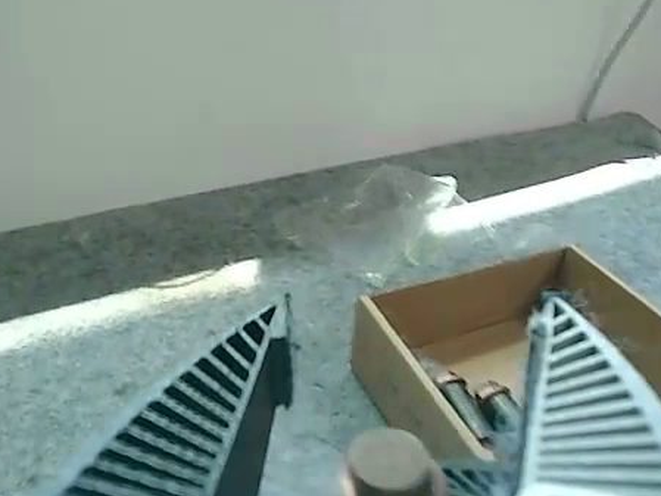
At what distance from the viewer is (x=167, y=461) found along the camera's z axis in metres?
0.094

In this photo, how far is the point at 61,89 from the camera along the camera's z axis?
42.6 cm

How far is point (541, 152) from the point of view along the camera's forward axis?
2.149 feet

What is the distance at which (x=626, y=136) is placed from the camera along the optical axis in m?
0.708

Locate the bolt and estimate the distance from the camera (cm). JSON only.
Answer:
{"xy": [390, 482], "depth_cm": 12.0}

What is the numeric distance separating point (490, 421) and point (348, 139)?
11.62 inches

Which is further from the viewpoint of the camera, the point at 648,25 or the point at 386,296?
the point at 648,25

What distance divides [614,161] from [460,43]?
20.7cm

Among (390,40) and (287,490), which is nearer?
(287,490)

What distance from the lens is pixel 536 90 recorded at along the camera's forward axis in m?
0.647

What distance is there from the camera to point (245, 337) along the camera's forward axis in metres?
0.121

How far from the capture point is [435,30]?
1.793ft

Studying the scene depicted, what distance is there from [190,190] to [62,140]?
106 mm

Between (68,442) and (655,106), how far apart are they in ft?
2.315

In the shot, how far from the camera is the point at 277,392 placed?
125 millimetres

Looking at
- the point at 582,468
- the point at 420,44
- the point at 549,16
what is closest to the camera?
the point at 582,468

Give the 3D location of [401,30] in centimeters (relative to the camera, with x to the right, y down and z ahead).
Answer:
(5.7, -17.6, 53.0)

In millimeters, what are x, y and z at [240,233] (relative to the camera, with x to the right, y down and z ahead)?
(-66, -11, 486)
